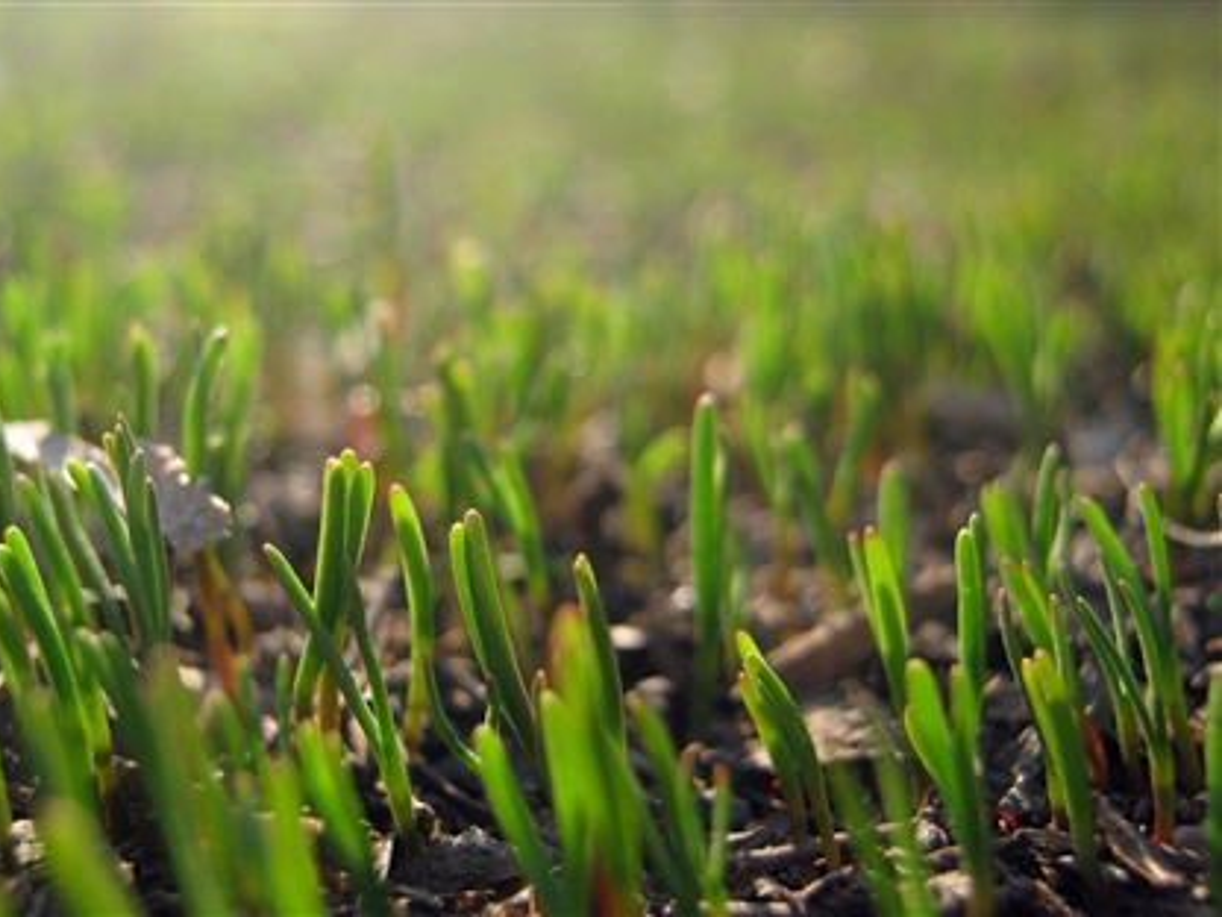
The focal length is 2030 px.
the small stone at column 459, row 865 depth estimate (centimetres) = 20.7
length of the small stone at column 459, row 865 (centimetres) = 1.3
